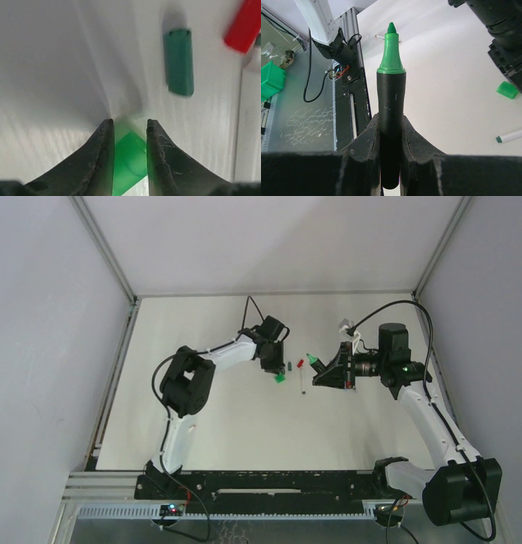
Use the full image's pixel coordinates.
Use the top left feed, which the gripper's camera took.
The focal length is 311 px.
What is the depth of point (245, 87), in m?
0.167
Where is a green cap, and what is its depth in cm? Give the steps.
Location: (179, 63)
Endpoints: (165, 63), (192, 61)
Apparent size = √((192 − 165)² + (63 − 61)²) = 27 px
Physical size ≈ 1.2 cm
Depth = focal length × physical size ÷ apparent size = 311 × 1.2 ÷ 27 = 13.8 cm
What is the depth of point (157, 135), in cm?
11.5
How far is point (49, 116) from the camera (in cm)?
13.8
